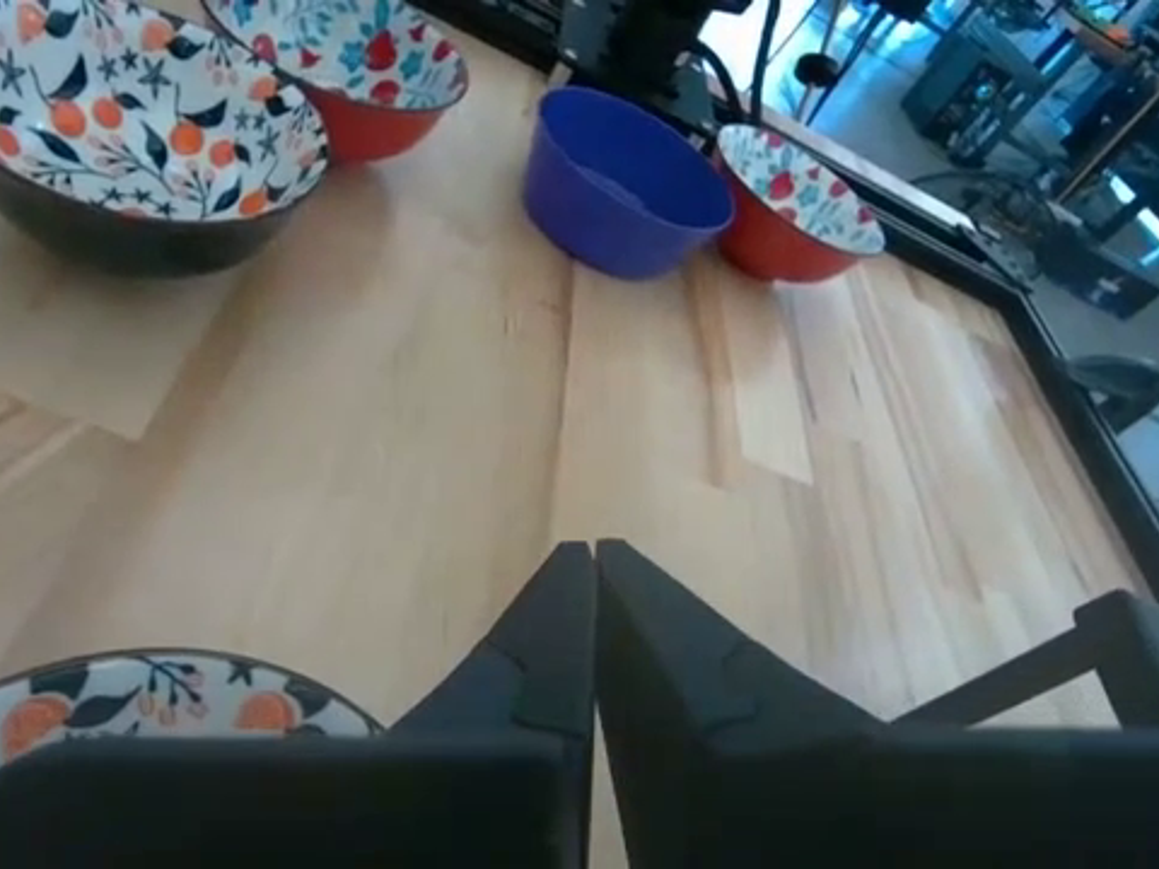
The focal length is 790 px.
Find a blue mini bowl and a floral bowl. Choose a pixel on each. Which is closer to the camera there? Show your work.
Blue mini bowl: at (612, 148), depth ≈ 45.5 cm
Floral bowl: at (138, 141), depth ≈ 29.5 cm
Depths: 29.5 < 45.5
Closer: floral bowl
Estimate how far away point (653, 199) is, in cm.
46.3
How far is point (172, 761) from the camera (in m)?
0.035
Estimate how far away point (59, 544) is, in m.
0.208
